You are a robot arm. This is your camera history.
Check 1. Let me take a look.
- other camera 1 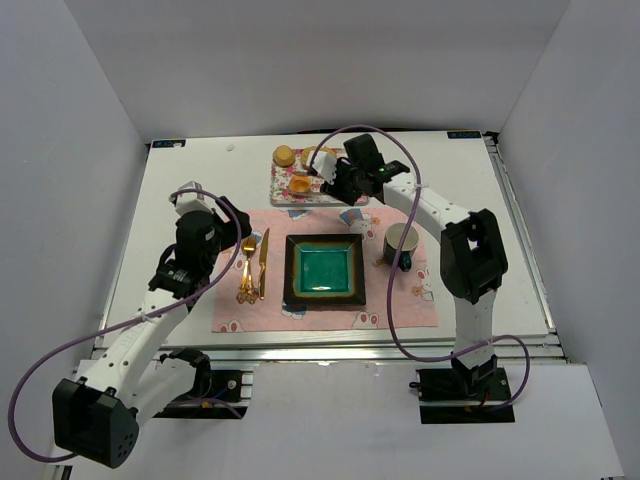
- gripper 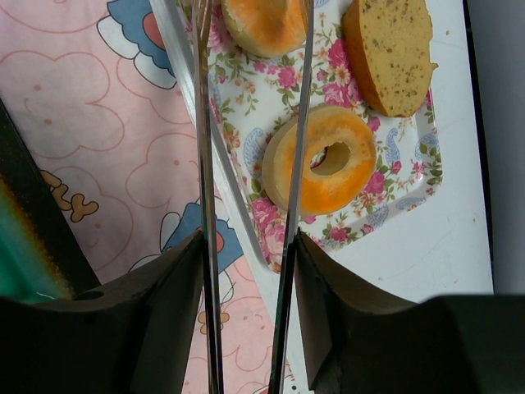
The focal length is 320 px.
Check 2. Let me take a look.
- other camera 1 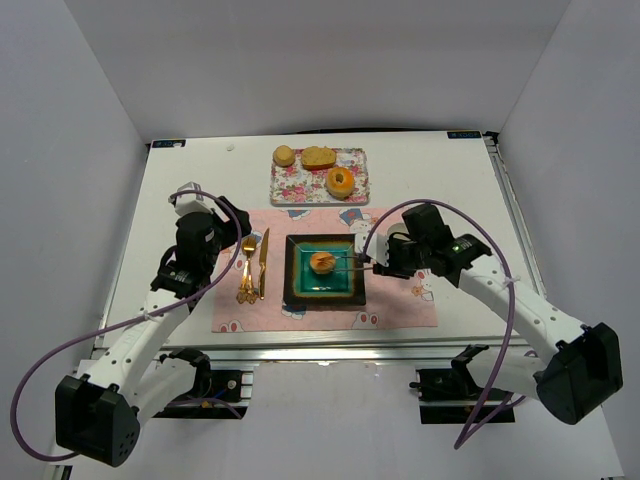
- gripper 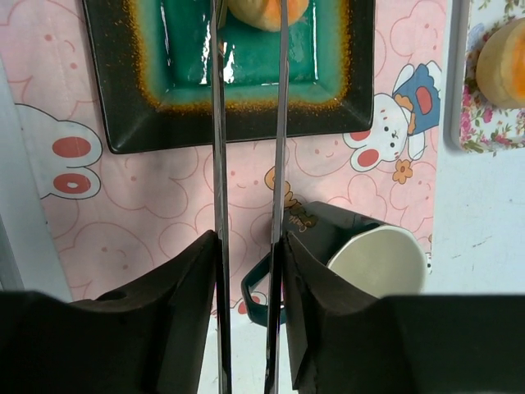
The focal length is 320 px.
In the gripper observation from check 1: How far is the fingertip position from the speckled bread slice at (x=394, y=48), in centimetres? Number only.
21.9

